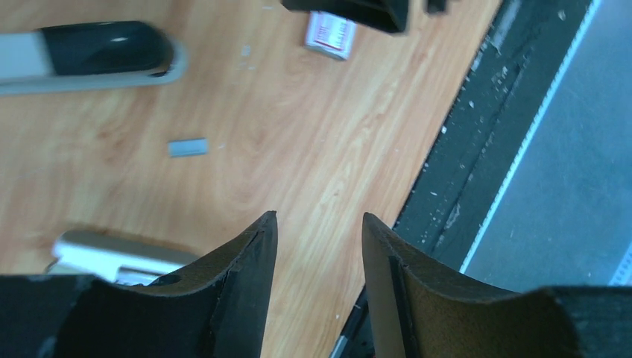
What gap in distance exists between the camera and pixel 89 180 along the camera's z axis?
0.795ft

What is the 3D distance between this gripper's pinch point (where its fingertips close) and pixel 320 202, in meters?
0.17

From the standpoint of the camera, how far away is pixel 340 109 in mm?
301

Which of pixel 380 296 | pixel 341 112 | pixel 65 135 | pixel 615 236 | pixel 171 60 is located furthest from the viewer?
pixel 615 236

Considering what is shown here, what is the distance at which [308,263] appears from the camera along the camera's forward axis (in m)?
0.33

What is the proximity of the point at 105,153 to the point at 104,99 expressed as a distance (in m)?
0.04

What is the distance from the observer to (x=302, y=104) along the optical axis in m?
0.29

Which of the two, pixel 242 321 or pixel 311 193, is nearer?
pixel 242 321

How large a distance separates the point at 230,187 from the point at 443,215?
0.24m

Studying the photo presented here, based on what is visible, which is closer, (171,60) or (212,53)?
(171,60)

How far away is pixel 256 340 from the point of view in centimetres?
10.1

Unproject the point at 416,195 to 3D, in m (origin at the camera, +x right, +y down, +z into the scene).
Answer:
(0.104, 0.015, 0.355)

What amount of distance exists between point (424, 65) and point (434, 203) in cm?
15.0

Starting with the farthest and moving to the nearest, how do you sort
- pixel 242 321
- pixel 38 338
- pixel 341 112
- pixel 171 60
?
1. pixel 341 112
2. pixel 171 60
3. pixel 242 321
4. pixel 38 338

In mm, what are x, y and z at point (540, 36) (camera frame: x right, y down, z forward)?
(248, -165, 361)

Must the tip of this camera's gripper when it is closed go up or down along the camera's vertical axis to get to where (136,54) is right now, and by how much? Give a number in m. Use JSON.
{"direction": "up", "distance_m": 0.091}

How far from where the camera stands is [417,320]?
0.213ft

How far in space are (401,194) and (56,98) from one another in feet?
1.01

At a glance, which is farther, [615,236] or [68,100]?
[615,236]

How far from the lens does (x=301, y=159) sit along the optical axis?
11.78 inches

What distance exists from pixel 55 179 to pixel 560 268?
24.42 inches

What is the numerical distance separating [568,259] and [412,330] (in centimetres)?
54.7

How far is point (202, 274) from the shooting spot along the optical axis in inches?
3.02

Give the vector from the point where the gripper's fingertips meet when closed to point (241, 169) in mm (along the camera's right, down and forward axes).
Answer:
(-69, -28, 132)

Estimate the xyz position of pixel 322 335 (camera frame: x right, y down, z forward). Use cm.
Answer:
(0.1, 17.1, 35.6)

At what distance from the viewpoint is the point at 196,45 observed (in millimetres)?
247

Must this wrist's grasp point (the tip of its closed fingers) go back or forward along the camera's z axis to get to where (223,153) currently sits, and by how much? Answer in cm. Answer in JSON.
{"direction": "forward", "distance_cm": 12.4}
